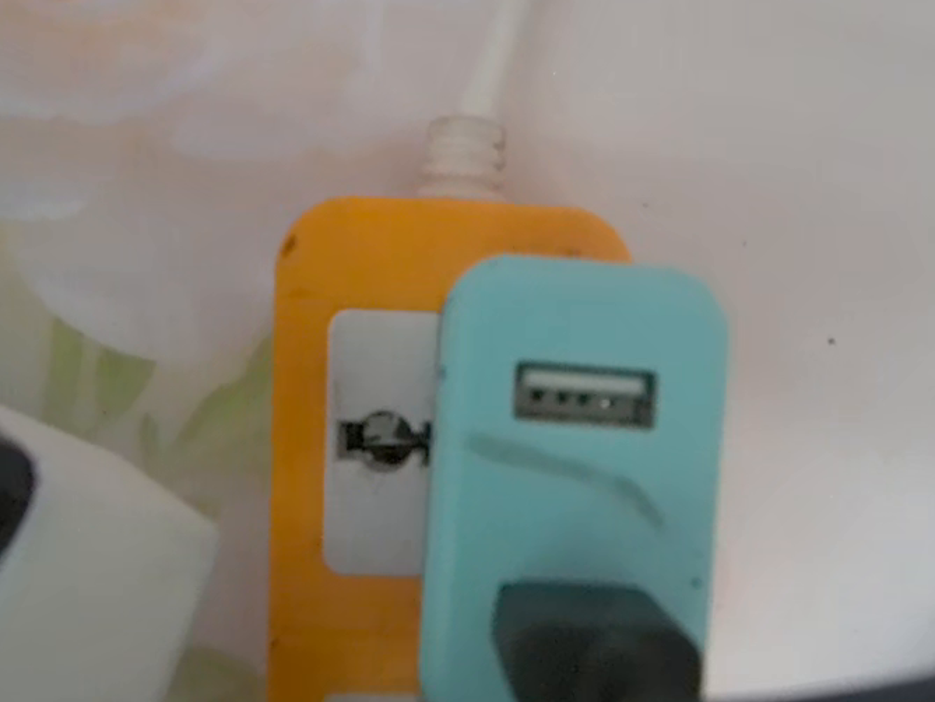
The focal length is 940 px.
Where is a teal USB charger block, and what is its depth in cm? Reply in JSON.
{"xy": [586, 354], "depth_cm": 9.3}
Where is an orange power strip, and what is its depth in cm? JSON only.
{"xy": [372, 255], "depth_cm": 13.3}
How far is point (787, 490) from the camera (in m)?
0.17
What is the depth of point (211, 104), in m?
0.16
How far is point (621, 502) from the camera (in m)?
0.09
